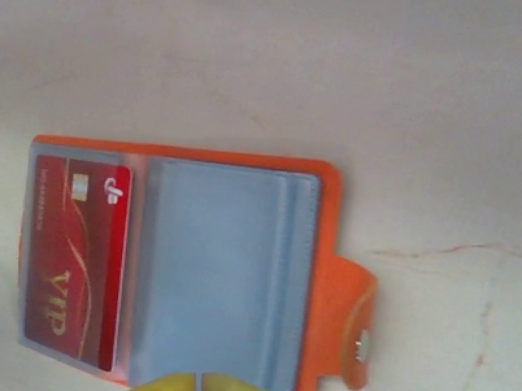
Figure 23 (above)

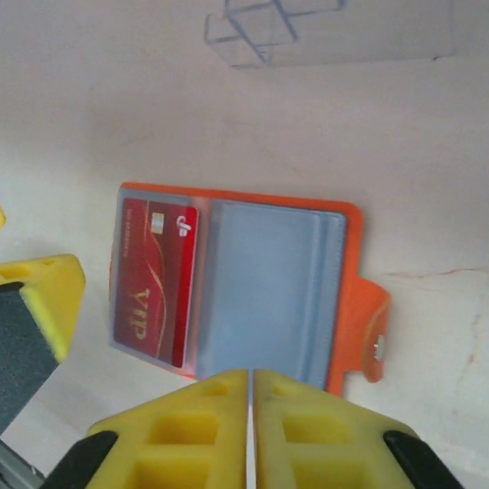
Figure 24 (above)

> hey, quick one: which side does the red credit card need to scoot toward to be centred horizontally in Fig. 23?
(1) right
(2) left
1
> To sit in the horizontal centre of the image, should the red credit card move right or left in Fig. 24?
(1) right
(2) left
1
